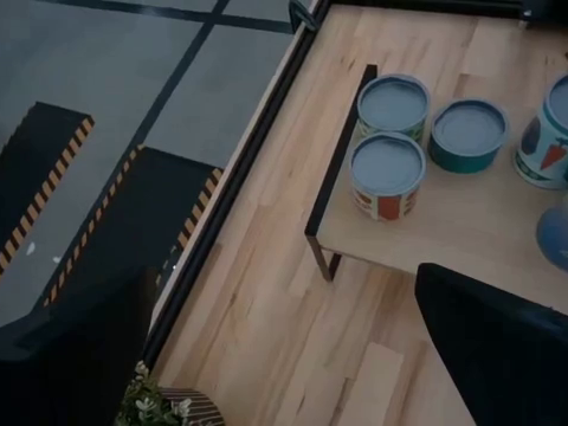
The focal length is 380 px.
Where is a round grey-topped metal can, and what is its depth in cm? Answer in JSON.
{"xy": [394, 98], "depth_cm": 36.3}
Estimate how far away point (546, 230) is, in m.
0.31
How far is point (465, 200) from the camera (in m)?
0.36
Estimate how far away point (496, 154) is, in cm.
34.9
